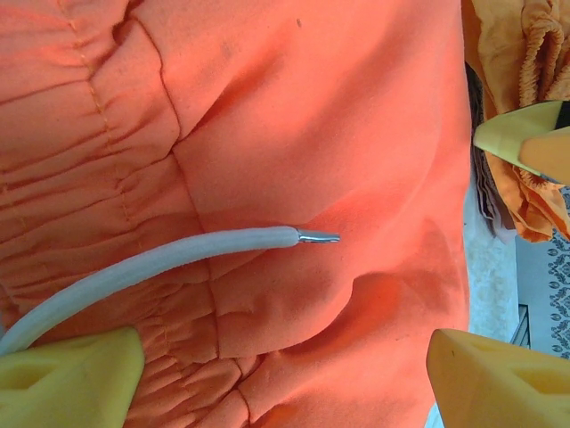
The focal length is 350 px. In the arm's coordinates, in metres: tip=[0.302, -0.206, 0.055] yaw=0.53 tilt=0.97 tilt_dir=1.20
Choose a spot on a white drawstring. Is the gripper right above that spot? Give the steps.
White drawstring: at (143, 267)
Going straight down, the gripper lands at: (238, 333)
Gap right in the picture ≈ -0.033 m
Gap up in the picture ≈ 0.021 m
Picture right, in the arm's axes = (cos(yaw), sin(yaw)) = (cos(0.53), sin(0.53)) = (0.863, 0.506)
Picture up, in the arm's axes = (-sin(yaw), cos(yaw)) = (-0.506, 0.863)
Move = gap right × picture right + gap up × picture up = -0.033 × (0.863, 0.506) + 0.021 × (-0.506, 0.863) = (-0.039, 0.001) m
New position = tip + move = (0.302, -0.206) + (-0.039, 0.001) = (0.263, -0.205) m
Distance to move = √((-0.039)² + 0.001²) = 0.039 m
Lined up (within 0.02 m)? 0.039 ≥ 0.02, so no
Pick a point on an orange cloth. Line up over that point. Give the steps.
Orange cloth: at (163, 120)
Going straight down, the gripper lands at: (238, 333)
Gap right in the picture ≈ -0.028 m
Gap up in the picture ≈ 0.058 m
Picture right, in the arm's axes = (cos(yaw), sin(yaw)) = (cos(0.53), sin(0.53)) = (0.863, 0.506)
Picture up, in the arm's axes = (-sin(yaw), cos(yaw)) = (-0.506, 0.863)
Move = gap right × picture right + gap up × picture up = -0.028 × (0.863, 0.506) + 0.058 × (-0.506, 0.863) = (-0.054, 0.036) m
New position = tip + move = (0.302, -0.206) + (-0.054, 0.036) = (0.248, -0.170) m
Distance to move = √((-0.054)² + 0.036²) = 0.065 m
Lined up to begin with (within 0.02 m)? 0.065 ≥ 0.02, so no
